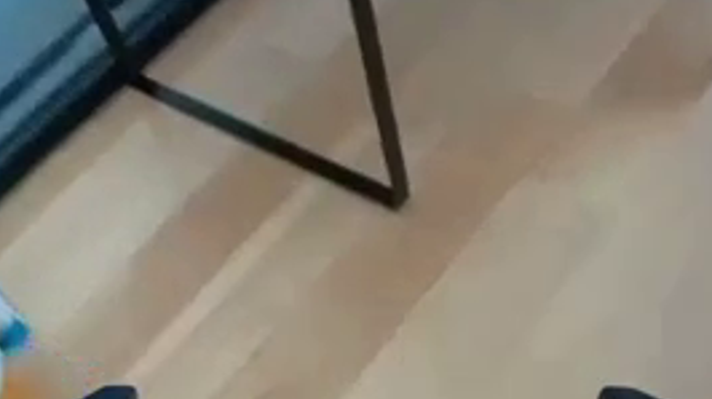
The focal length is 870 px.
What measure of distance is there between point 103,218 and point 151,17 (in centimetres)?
14.1

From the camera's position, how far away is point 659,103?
440 millimetres

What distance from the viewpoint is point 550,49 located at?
479 millimetres

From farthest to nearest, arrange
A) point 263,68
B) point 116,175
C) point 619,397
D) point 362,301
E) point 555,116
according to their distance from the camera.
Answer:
point 263,68 → point 116,175 → point 555,116 → point 362,301 → point 619,397

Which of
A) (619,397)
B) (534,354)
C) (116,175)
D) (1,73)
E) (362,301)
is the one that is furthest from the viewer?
(1,73)

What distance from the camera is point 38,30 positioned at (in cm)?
208.5

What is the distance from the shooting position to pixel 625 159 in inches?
16.57

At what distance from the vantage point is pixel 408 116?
1.524ft

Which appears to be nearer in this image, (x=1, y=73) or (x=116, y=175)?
(x=116, y=175)

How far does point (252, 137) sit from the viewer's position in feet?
1.553

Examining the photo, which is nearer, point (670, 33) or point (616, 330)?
point (616, 330)

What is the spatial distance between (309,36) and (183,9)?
0.084 metres

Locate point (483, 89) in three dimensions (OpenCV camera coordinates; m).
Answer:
(0.065, -0.056, 0.468)

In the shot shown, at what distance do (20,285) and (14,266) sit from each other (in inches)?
0.57

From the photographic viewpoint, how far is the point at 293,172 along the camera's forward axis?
1.489ft

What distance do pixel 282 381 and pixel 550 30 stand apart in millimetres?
244

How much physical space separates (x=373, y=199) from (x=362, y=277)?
4.6cm

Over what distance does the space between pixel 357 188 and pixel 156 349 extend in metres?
0.126

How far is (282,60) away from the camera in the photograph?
20.18 inches

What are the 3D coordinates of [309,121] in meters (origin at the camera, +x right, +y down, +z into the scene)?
(-0.027, -0.041, 0.476)

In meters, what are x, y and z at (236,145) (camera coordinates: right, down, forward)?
(-0.066, -0.028, 0.473)

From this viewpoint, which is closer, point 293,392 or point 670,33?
point 293,392

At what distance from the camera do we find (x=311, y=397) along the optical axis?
14.45 inches
